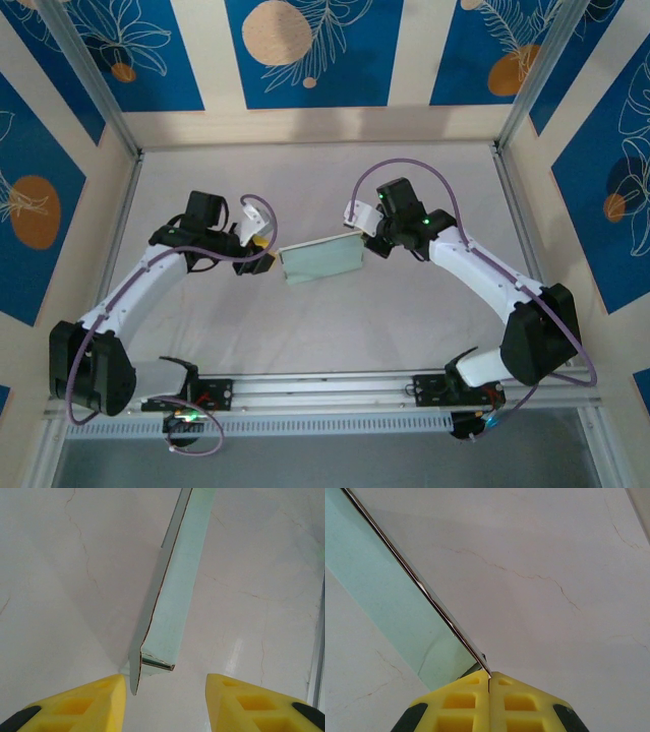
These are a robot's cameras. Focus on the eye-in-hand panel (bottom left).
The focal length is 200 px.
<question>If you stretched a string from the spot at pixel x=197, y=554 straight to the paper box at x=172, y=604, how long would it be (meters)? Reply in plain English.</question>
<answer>As the crow flies, the spot at pixel x=197, y=554 to the paper box at x=172, y=604 is 0.056 meters.</answer>
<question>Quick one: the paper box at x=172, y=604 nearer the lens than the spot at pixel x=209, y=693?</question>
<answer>nope</answer>
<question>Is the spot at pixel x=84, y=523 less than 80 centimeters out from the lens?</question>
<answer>yep</answer>
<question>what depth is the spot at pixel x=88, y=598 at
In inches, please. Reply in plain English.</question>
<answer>The camera is separated from the spot at pixel x=88, y=598 by 10.8 inches.</answer>
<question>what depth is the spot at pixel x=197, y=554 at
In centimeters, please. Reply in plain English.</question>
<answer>The distance between the lens and the spot at pixel x=197, y=554 is 17.1 centimeters.</answer>
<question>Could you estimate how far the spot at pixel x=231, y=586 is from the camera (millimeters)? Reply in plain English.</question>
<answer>The spot at pixel x=231, y=586 is at a depth of 333 millimeters.</answer>
